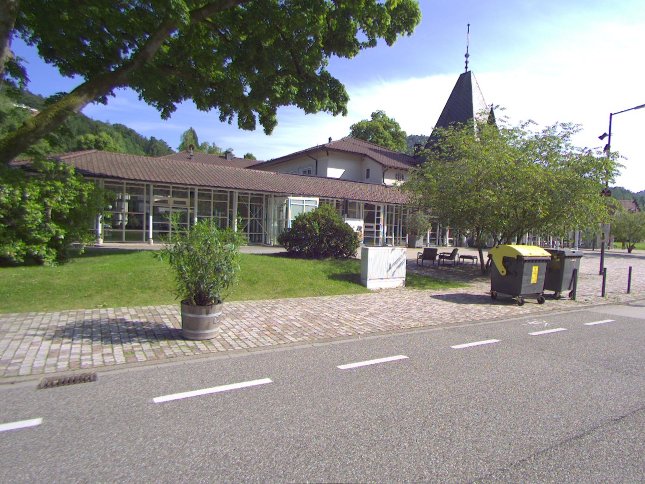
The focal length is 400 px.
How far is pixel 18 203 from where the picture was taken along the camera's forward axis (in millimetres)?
10068

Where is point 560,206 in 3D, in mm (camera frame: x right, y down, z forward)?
(8521, -1236, 13913)

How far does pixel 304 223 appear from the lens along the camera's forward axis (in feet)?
46.5

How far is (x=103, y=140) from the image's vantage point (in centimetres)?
6597

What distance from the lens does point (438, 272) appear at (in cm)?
1455

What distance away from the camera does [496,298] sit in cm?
1014

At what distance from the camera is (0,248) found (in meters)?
9.76

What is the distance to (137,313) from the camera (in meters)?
6.93

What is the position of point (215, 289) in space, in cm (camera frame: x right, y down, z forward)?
(-154, 65, 575)

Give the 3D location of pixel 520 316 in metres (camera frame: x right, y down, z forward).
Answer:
(4.24, 1.52, 8.32)

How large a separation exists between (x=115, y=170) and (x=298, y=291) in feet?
51.1

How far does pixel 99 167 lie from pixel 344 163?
22.1 metres

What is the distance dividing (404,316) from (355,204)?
73.8 ft

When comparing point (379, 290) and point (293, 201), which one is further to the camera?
point (293, 201)

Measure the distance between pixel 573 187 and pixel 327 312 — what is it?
480 inches

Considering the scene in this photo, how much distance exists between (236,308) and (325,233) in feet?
24.3

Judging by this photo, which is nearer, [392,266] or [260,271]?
[260,271]

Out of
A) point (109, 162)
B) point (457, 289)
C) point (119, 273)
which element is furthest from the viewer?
point (109, 162)

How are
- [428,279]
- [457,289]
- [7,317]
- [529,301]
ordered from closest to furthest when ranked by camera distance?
[7,317] < [529,301] < [457,289] < [428,279]

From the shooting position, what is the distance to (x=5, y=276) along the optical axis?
26.6ft

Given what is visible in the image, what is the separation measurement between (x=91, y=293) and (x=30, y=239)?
3.53 metres

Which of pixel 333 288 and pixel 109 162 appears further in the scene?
pixel 109 162

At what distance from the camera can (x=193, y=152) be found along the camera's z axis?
56335 millimetres
